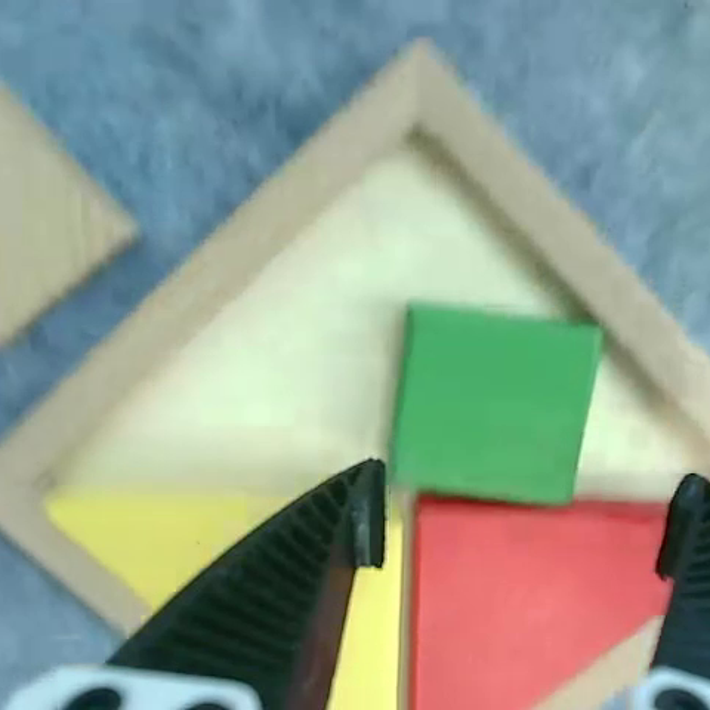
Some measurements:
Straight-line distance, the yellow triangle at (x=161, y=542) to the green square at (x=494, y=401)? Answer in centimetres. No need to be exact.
Roughly 7 cm
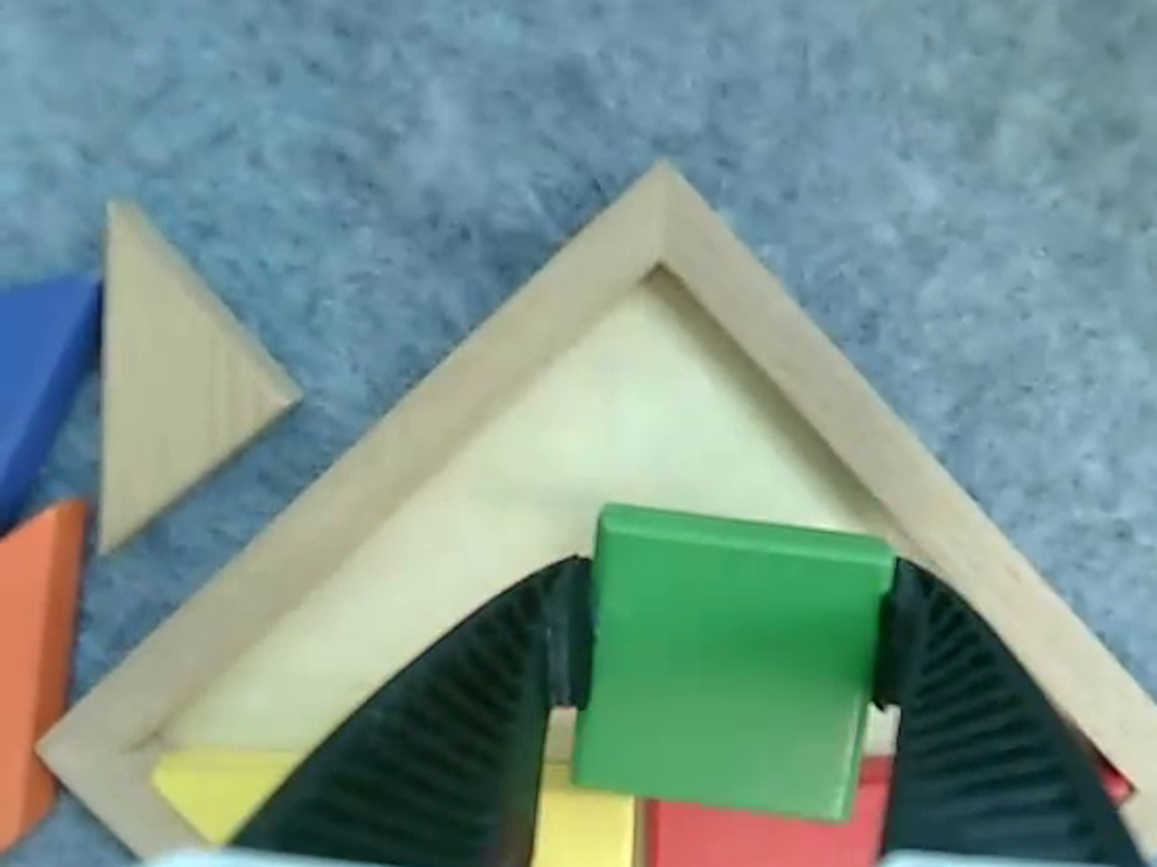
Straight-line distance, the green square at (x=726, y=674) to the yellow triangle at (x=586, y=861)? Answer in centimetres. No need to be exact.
Roughly 4 cm
